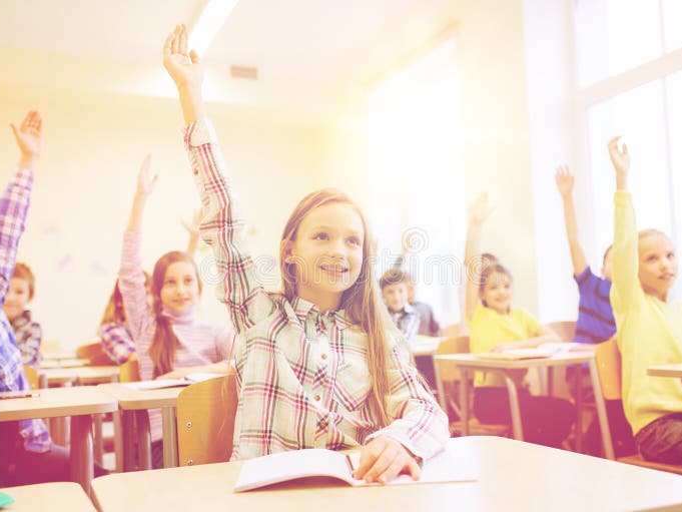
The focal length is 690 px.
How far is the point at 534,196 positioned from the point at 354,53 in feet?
8.85

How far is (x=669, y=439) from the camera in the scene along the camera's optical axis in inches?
83.6

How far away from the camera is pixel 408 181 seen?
6.39m

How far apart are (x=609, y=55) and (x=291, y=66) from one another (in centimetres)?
317

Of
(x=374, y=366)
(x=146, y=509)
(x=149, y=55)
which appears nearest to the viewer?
(x=146, y=509)

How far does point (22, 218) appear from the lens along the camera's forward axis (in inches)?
90.2

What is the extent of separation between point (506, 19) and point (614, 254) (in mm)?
2728

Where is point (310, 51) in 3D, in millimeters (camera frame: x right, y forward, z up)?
(-275, 6326, 1874)

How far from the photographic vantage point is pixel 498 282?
387 centimetres

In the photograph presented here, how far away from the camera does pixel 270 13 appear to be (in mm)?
5534

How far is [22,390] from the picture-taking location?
2311mm

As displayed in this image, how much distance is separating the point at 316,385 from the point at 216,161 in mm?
446

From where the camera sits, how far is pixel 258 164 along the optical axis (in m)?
7.45

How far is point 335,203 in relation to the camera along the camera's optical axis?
1373 millimetres

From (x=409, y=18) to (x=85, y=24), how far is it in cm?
261

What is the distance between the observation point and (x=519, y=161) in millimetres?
4582

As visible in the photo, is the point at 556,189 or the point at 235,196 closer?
the point at 235,196

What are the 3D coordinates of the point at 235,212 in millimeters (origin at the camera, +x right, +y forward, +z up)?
(-192, 1261, 79)

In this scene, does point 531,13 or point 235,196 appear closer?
point 235,196

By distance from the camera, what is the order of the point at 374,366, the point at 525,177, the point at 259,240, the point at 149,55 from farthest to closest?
the point at 259,240 → the point at 149,55 → the point at 525,177 → the point at 374,366

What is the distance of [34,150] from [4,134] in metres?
4.51

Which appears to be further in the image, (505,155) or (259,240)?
(259,240)

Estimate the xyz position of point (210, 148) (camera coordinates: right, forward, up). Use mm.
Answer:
(-239, 1269, 197)
